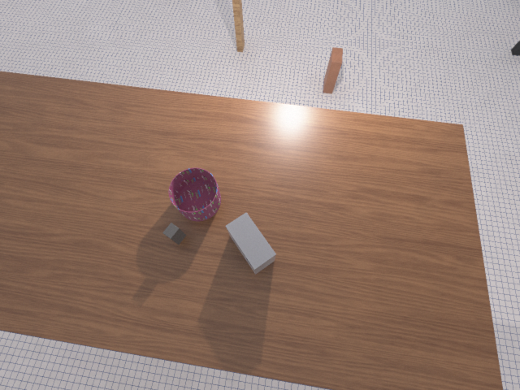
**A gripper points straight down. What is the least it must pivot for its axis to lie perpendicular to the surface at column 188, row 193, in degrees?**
0

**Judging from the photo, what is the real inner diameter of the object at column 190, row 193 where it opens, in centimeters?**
12.3

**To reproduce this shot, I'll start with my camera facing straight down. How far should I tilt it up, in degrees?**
22

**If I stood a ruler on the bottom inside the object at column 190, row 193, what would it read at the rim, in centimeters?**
7.4

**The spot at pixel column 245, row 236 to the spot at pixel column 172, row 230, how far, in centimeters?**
18.7

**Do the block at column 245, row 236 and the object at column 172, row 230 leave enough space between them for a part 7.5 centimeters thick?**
Yes

